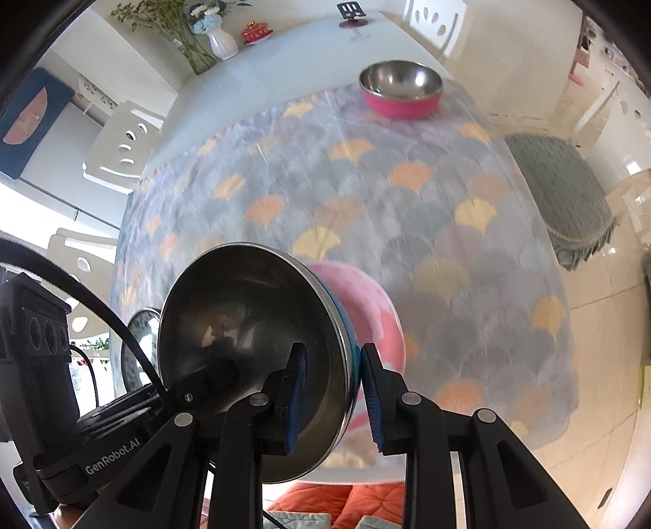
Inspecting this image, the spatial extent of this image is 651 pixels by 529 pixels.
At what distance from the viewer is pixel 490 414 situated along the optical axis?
2.40 inches

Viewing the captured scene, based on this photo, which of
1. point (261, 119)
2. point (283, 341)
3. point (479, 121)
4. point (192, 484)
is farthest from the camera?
point (261, 119)

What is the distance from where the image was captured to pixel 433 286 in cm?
24.3

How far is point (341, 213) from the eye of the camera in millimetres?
289

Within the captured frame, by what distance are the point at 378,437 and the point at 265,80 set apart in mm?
670

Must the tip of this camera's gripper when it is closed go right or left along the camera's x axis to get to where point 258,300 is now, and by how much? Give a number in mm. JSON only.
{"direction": "left", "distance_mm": 41}

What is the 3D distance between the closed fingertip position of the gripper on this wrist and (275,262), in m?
0.06

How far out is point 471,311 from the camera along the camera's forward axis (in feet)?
0.74

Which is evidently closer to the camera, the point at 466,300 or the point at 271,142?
the point at 466,300

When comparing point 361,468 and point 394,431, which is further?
point 361,468

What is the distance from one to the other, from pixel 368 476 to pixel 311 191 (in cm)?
35.4

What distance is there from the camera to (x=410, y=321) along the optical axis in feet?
0.80

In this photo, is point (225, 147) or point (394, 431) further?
point (225, 147)

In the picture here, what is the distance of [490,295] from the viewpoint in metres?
0.22

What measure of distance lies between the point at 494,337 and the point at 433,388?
0.08 metres

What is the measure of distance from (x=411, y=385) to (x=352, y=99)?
1.391 feet

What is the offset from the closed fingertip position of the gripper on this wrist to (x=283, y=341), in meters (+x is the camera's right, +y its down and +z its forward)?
(-0.027, -0.006, 0.014)

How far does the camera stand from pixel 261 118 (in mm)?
372

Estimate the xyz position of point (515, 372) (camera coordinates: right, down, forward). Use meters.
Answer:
(0.198, 0.088, 0.199)

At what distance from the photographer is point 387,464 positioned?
0.22m

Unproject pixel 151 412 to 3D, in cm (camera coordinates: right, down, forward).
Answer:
(-8.0, 5.7, 8.4)

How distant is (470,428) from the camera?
0.201 ft

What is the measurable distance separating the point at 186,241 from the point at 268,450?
37.8 cm

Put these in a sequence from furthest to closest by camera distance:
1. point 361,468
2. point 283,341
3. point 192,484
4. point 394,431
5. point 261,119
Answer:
1. point 261,119
2. point 361,468
3. point 283,341
4. point 394,431
5. point 192,484

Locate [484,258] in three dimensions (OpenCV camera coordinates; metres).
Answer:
(0.171, -0.033, 0.232)

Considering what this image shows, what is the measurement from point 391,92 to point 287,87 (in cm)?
24.4

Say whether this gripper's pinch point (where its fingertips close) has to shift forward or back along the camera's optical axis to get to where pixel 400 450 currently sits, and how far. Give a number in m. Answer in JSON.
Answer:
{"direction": "back", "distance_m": 0.066}
